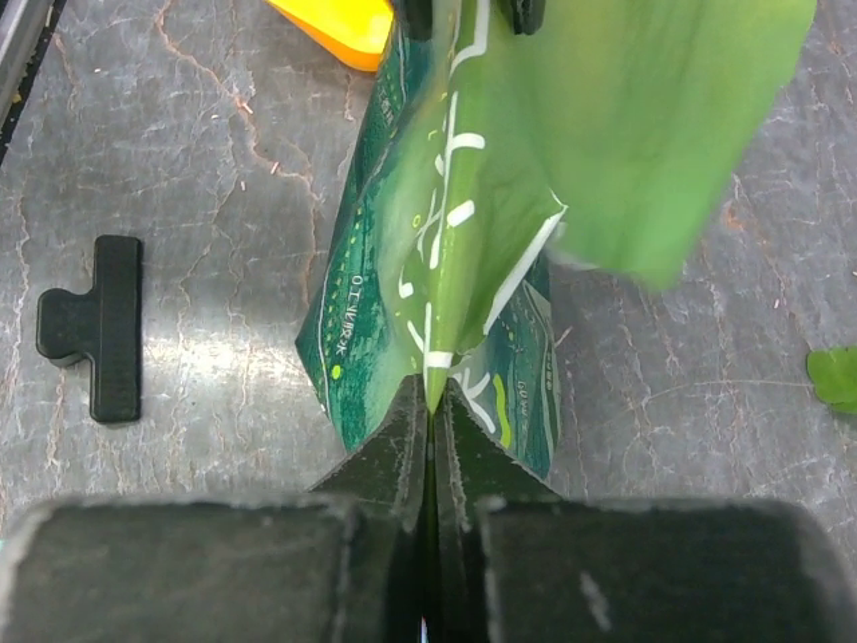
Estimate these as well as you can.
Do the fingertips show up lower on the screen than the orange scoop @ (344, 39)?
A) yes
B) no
A)
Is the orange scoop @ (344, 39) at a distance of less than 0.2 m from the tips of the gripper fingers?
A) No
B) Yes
A)
